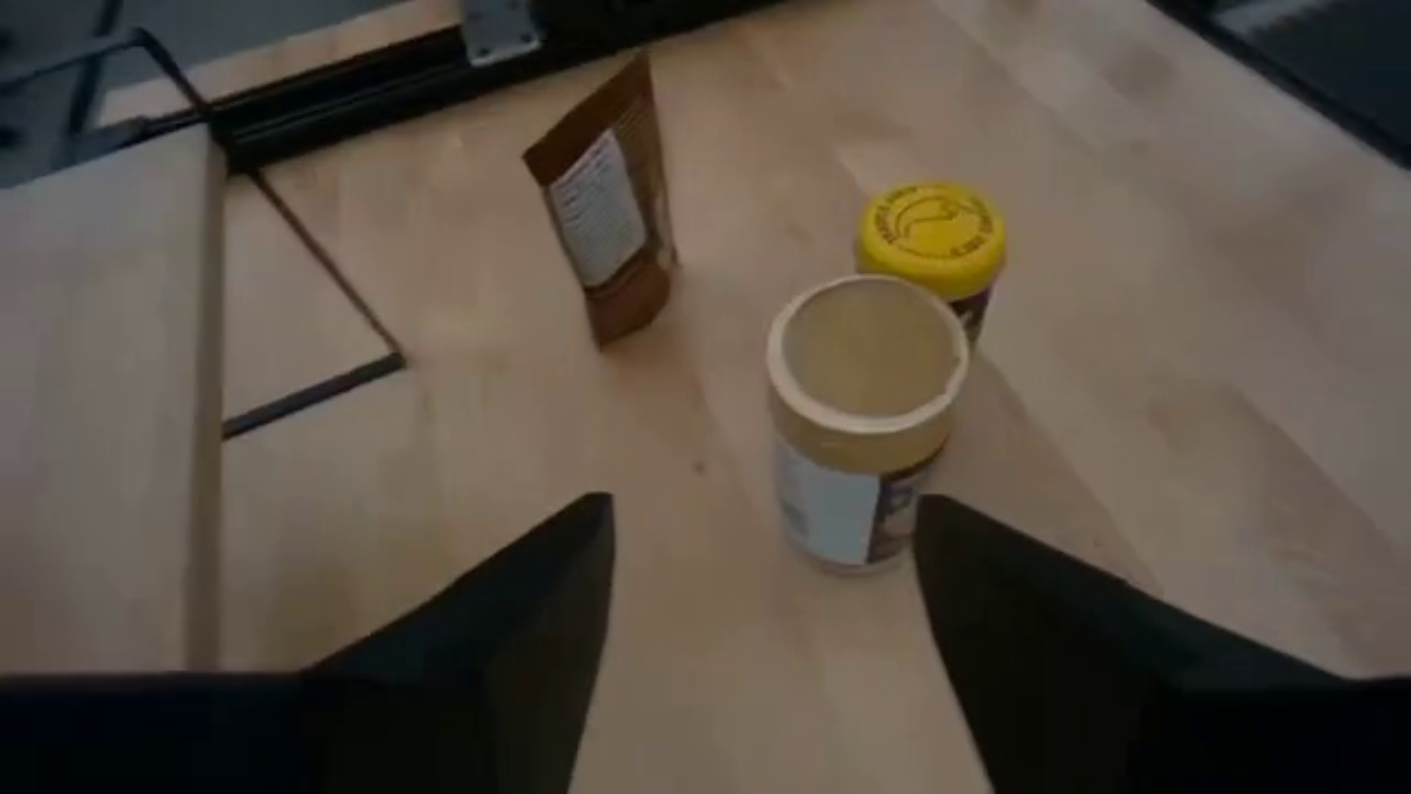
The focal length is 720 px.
Suppose a bug flipped the camera feed horizontally. Would the yellow-lidded jar @ (933, 228) then show up to the left or right of the brown pouch? left
Packing a shelf left to right in the order shown in the photo, does the white-lidded jar @ (869, 349) go in after or before the brown pouch? after
Using screen coordinates where y increases downward, is the dy needed to move a cursor from the white-lidded jar @ (869, 349) to the yellow-lidded jar @ (933, 228) positive or negative? negative
